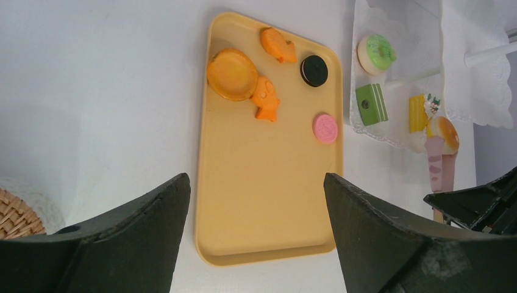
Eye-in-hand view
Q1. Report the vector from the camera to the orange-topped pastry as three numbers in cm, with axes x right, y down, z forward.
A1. (32.4, -2.8, 45.3)

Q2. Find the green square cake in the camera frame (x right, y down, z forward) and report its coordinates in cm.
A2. (18.3, -7.1, 42.6)

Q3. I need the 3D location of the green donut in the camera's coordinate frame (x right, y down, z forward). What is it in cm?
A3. (19.7, -16.0, 43.7)

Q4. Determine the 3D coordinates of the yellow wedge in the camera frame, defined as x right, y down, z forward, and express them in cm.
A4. (30.8, -6.7, 50.8)

